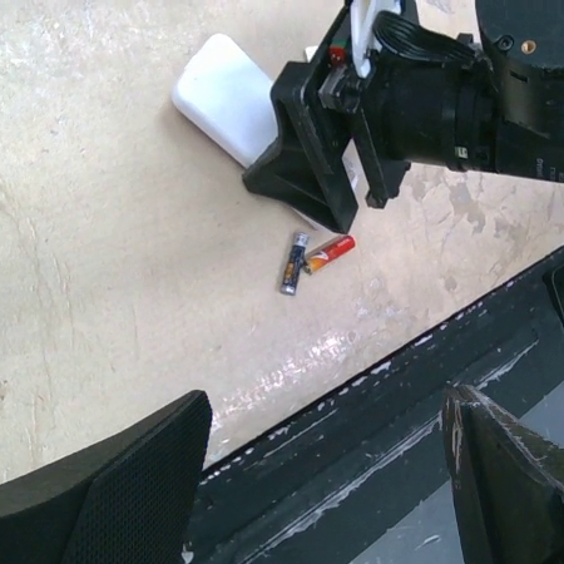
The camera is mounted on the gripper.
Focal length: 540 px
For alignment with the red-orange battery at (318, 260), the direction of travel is left.
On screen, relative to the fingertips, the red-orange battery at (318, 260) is higher.
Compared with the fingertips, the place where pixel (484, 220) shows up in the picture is higher.
